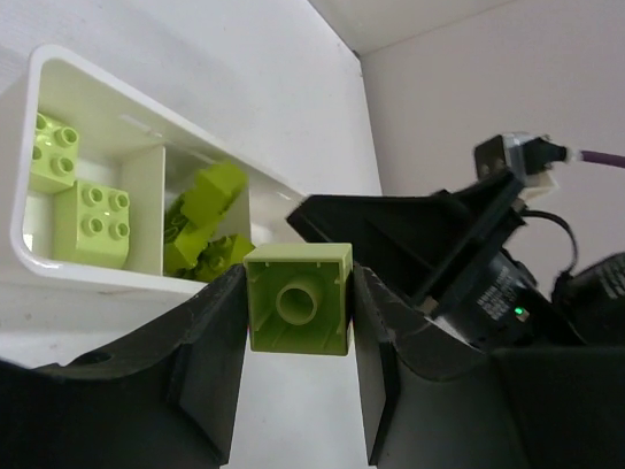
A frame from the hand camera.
Operator: From the camera, how far is point (409, 51) in centimeters?
Robot: About 84.4 centimeters.
Operator: In the actual world, point (87, 7) is how far from point (284, 155) in centimeters?
Robot: It comes to 24.1 centimeters.
Operator: Which object lies further away from the lens, point (337, 436) or point (275, 206)?
Robot: Point (337, 436) is further away.
Operator: Depth of point (201, 443) from the viewer in centimeters?
Robot: It's 8.4 centimeters away.
